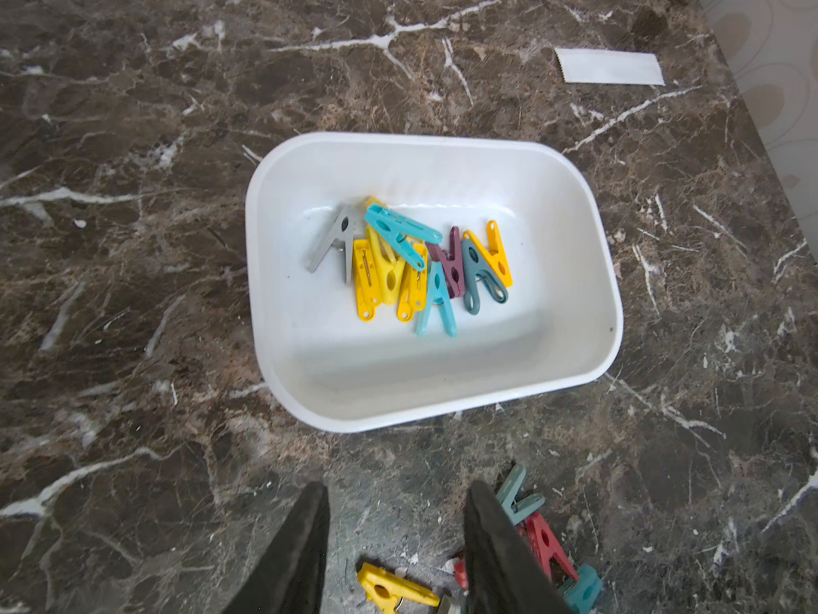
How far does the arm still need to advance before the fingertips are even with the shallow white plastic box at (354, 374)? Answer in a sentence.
Depth-wise, along the approach, the shallow white plastic box at (354, 374) lies in front of the fingers by 13.5 centimeters.
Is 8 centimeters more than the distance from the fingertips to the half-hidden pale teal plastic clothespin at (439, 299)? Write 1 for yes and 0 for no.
0
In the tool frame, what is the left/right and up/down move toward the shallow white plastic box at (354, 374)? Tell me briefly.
Move 2.9 centimeters left and 6.2 centimeters down.
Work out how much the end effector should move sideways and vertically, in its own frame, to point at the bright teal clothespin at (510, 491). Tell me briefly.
Move the gripper 8.5 centimeters right and 13.7 centimeters down.
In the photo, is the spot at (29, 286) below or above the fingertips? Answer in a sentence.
The spot at (29, 286) appears above the fingertips in the photo.
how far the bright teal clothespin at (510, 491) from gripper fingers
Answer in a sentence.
The gap between the jaw tips and the bright teal clothespin at (510, 491) is about 19.2 centimeters.
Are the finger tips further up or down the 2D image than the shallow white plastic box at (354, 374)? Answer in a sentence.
In the 2D image, the finger tips appear further down.
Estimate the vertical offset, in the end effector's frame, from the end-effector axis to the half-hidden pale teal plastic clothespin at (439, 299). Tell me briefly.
Go 2.7 centimeters down.
